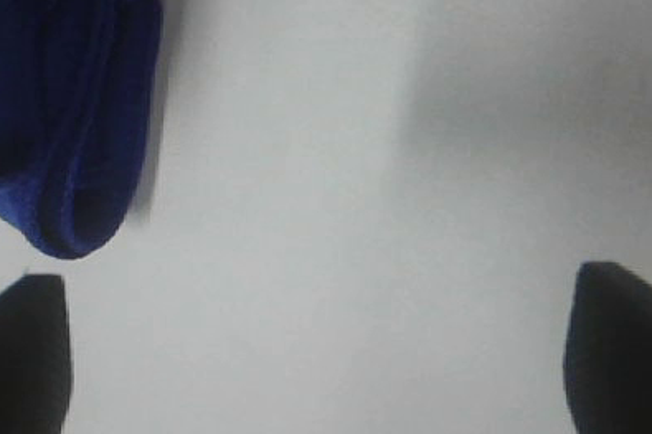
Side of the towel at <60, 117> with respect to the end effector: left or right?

left

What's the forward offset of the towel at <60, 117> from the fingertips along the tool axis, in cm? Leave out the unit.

7

